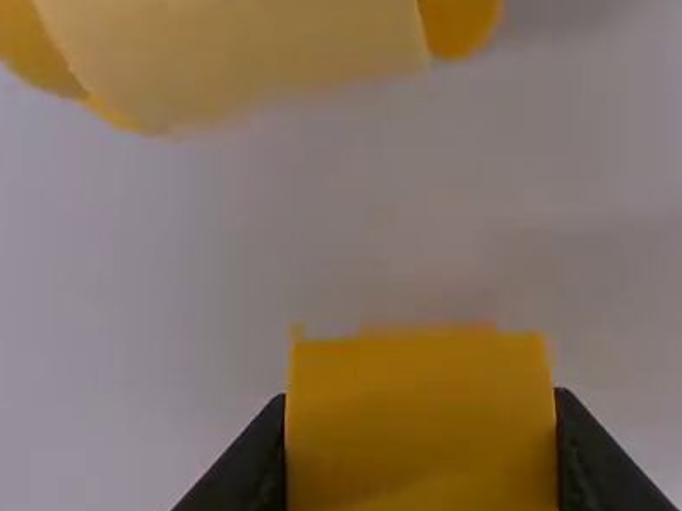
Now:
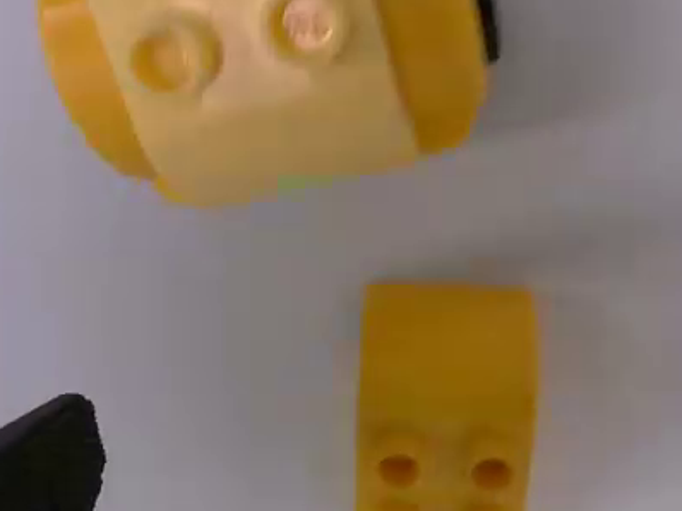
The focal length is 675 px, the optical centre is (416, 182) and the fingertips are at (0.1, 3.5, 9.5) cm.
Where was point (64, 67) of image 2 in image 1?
out of view
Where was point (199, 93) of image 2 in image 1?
out of view
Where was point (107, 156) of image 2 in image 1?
[17, 69]
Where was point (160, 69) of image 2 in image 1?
out of view
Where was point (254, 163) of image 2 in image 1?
[216, 60]
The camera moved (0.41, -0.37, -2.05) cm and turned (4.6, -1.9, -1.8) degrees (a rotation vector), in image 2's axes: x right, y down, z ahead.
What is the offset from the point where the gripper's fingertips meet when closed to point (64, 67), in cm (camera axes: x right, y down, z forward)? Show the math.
Same point in image 1: out of view, so can't triangulate
Depth ≈ 8.2 cm
Right of the camera = (x − centre x) × depth / focal length = (64 − 416) × 8.2 / 675 = -4.3 cm
Down from the camera = (y − centre y) × depth / focal length = (67 − 182) × 8.2 / 675 = -1.4 cm
From the fingertips = (right, down, depth) − fingertips = (-4.3, -1.4, 8.2) − (0.1, 3.5, 9.5) = (-4.4, -4.9, -1.3) cm
If I closed now, would that point be between the fingertips? no
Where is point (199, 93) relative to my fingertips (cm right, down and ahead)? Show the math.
Same point in image 1: out of view, so can't triangulate
Depth ≈ 7.7 cm
Right of the camera = (x − centre x) × depth / focal length = (199 − 416) × 7.7 / 675 = -2.5 cm
Down from the camera = (y − centre y) × depth / focal length = (93 − 182) × 7.7 / 675 = -1.0 cm
From the fingertips = (right, down, depth) − fingertips = (-2.5, -1.0, 7.7) − (0.1, 3.5, 9.5) = (-2.6, -4.5, -1.8) cm
If I closed now, would that point be between the fingertips? no
